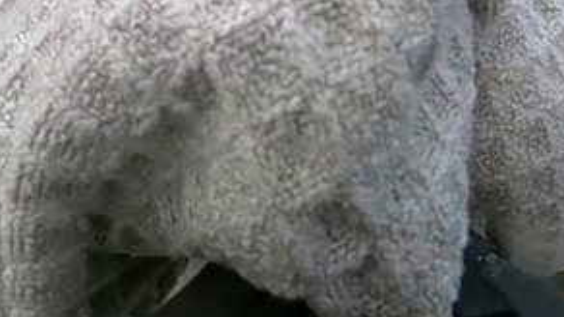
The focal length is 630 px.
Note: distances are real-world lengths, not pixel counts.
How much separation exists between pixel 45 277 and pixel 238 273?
2.6 centimetres

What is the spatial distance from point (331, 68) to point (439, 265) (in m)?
0.025

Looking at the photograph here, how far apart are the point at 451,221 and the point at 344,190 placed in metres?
0.014

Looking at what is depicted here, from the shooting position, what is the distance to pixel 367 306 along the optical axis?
6.8cm

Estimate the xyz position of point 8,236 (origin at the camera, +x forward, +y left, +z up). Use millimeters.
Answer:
(76, 33, -9)

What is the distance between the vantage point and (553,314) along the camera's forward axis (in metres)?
0.063

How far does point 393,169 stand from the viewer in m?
0.066

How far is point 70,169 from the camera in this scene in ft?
0.228

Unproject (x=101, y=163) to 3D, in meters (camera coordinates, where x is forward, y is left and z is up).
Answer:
(0.069, 0.020, 0.000)

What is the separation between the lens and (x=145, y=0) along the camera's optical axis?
2.59 inches

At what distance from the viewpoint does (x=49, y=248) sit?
0.076m

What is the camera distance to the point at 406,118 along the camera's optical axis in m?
0.067

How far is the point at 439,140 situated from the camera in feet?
0.230

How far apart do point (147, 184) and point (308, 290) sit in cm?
2.2

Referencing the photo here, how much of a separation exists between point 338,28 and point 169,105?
0.019 metres

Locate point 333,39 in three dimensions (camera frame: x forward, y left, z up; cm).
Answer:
(6.4, -0.5, 1.2)

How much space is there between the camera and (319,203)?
0.210 feet

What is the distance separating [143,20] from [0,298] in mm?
43
